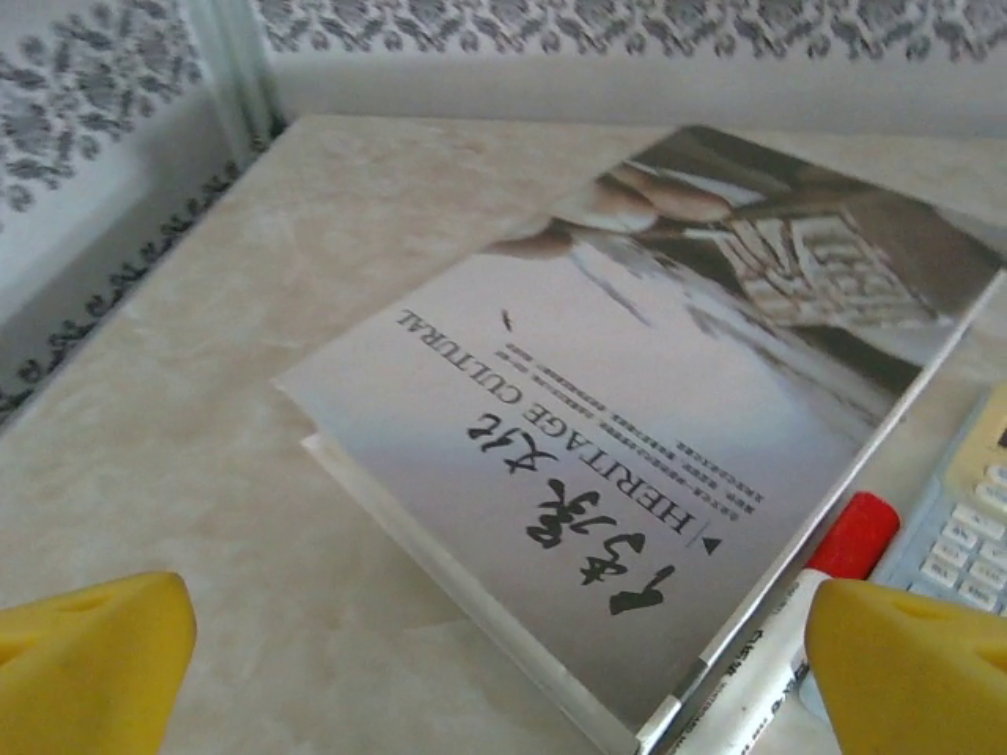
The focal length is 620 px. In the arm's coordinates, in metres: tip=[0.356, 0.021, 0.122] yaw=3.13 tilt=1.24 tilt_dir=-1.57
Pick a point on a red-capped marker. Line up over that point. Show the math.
Red-capped marker: pixel (770, 651)
Where the gripper would land: (506, 742)
Error right in the picture ≈ 0.076 m
Error up in the picture ≈ 0.029 m
Picture right, in the arm's axes = (cos(yaw), sin(yaw)) = (cos(3.13), sin(3.13)) = (-1.000, 0.012)
Picture up, in the arm's axes = (-sin(yaw), cos(yaw)) = (-0.012, -1.000)
Move = error right * picture right + error up * picture up = 0.076 * (-1.000, 0.012) + 0.029 * (-0.012, -1.000) = (-0.076, -0.028) m
Goal = tip + move = (0.356, 0.021) + (-0.076, -0.028) = (0.280, -0.007) m
Distance to move = sqrt((-0.076)^2 + (-0.028)^2) = 0.081 m
Lined up before the move (within 0.02 m)? 0.081 >= 0.02, so no
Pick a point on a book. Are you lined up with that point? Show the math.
Book: pixel (630, 392)
Where the gripper would land: (506, 742)
Error right in the picture ≈ 0.043 m
Error up in the picture ≈ 0.108 m
Picture right, in the arm's axes = (cos(yaw), sin(yaw)) = (cos(3.13), sin(3.13)) = (-1.000, 0.012)
Picture up, in the arm's axes = (-sin(yaw), cos(yaw)) = (-0.012, -1.000)
Move = error right * picture right + error up * picture up = 0.043 * (-1.000, 0.012) + 0.108 * (-0.012, -1.000) = (-0.044, -0.107) m
Goal = tip + move = (0.356, 0.021) + (-0.044, -0.107) = (0.312, -0.086) m
Distance to move = sqrt((-0.044)^2 + (-0.107)^2) = 0.116 m
Lined up (within 0.02 m)? 0.116 >= 0.02, so no
